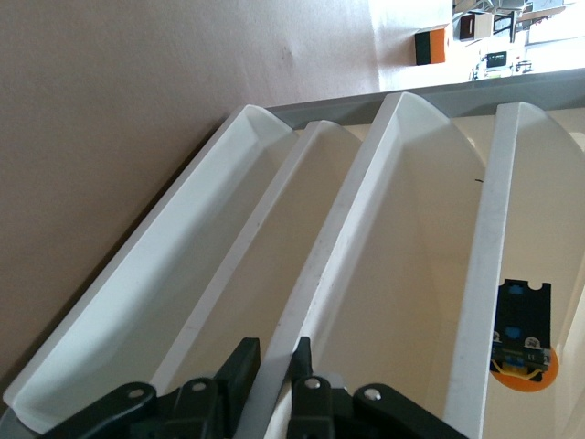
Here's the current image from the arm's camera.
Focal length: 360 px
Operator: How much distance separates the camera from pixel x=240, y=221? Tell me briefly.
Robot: The camera depth at pixel x=240, y=221 is 30.0 cm.
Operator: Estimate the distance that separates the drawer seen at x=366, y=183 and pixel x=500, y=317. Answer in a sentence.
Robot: The vector from the drawer seen at x=366, y=183 to pixel x=500, y=317 has a length of 9.5 cm.
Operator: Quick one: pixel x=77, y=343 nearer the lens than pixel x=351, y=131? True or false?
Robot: true
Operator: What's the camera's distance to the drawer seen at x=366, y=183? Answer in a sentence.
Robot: The drawer seen at x=366, y=183 has a depth from the camera of 19.7 cm.
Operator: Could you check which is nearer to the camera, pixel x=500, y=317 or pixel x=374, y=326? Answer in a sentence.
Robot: Out of pixel x=500, y=317 and pixel x=374, y=326, closest to the camera is pixel x=500, y=317.
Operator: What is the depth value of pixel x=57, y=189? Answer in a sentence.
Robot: Relative to the camera, pixel x=57, y=189 sits at a depth of 20.1 cm.
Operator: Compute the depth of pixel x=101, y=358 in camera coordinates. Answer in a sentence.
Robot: From where the picture was taken, pixel x=101, y=358 is about 21.0 cm away.
